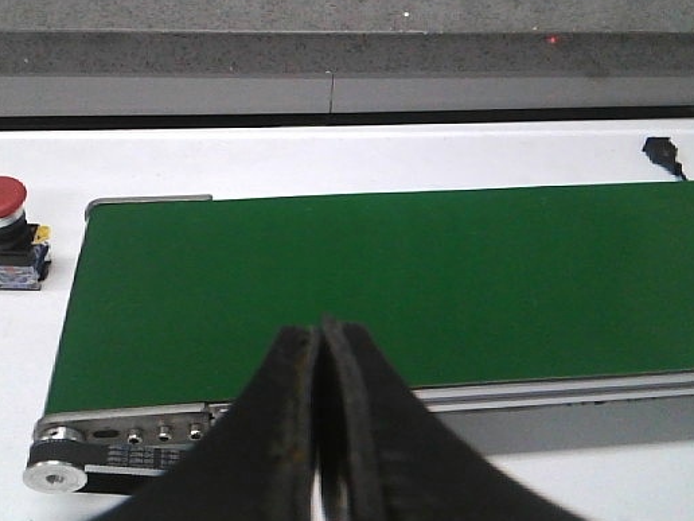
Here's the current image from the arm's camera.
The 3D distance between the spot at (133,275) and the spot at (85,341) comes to 0.049 m.
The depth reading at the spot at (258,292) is 0.374 m.
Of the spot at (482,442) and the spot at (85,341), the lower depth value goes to the spot at (85,341).
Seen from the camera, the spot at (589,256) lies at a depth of 0.413 m.
